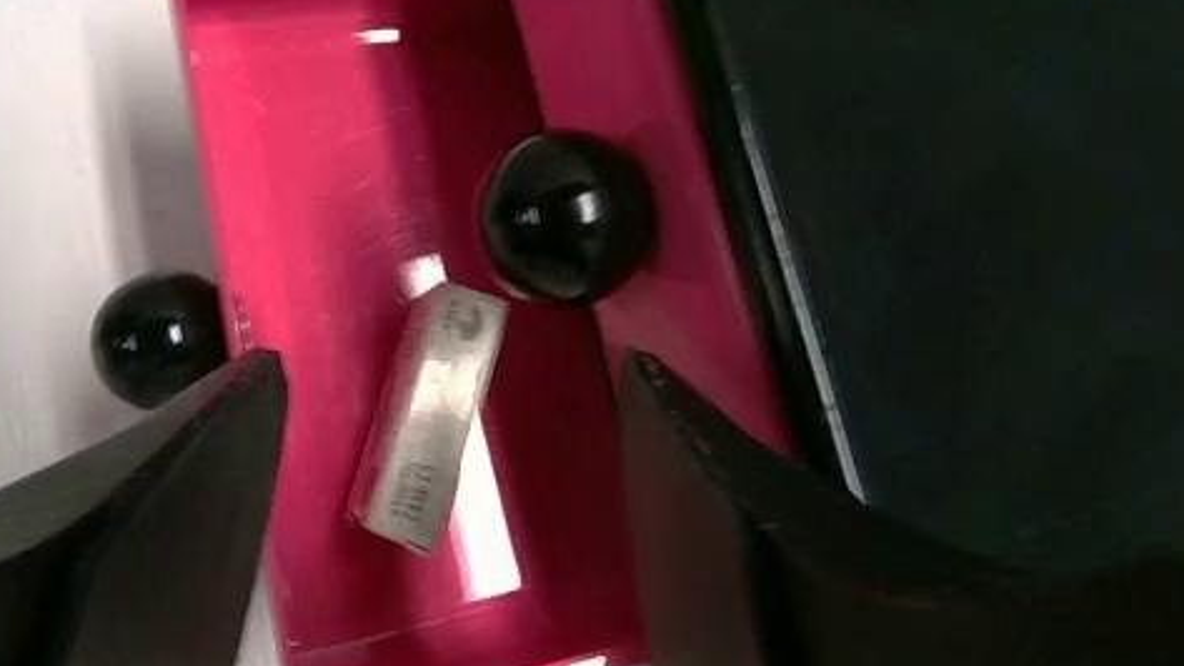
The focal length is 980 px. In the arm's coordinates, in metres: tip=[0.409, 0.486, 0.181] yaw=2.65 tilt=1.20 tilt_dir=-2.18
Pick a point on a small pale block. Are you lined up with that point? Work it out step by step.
Small pale block: pixel (426, 416)
Where the gripper would land if lowered straight down: (377, 422)
Offset right in the picture ~ 0.009 m
Offset up in the picture ~ 0.002 m
Picture right, in the arm's axes = (cos(yaw), sin(yaw)) = (cos(2.65), sin(2.65)) = (-0.882, 0.472)
Picture up, in the arm's axes = (-sin(yaw), cos(yaw)) = (-0.472, -0.882)
Move = offset right * picture right + offset up * picture up = 0.009 * (-0.882, 0.472) + 0.002 * (-0.472, -0.882) = (-0.009, 0.002) m
Target = tip + move = (0.409, 0.486) + (-0.009, 0.002) = (0.400, 0.488) m
Length of the move = sqrt((-0.009)**2 + 0.002**2) = 0.009 m
Lined up (within 0.02 m)? 0.009 < 0.02, so yes
